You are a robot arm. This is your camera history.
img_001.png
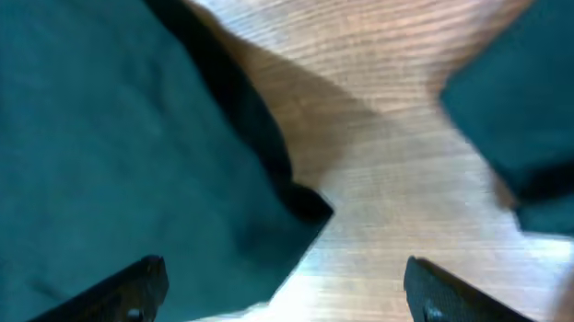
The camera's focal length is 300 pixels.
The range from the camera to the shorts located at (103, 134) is 17.7 cm.
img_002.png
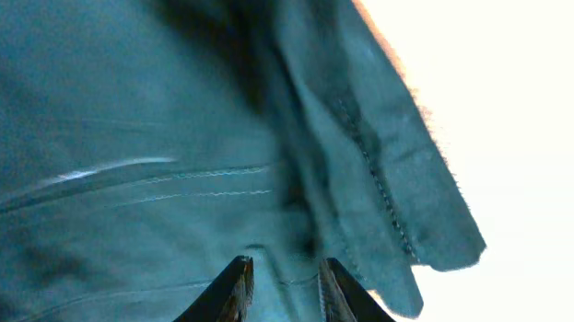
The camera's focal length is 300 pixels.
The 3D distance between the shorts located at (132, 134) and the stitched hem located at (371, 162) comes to 10.6 cm.
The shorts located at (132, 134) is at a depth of 13.5 cm.
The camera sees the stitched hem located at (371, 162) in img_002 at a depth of 12.0 cm.
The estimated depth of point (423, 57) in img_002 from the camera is 10.6 cm.
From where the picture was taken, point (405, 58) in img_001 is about 12.1 cm away.
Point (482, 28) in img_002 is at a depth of 9.8 cm.
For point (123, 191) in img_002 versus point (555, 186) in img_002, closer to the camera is point (555, 186) in img_002.
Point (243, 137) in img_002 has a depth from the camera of 12.9 cm.
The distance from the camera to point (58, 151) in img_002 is 14.1 cm.
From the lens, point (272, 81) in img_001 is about 14.0 cm away.
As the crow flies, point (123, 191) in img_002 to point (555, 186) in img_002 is 18.0 cm.
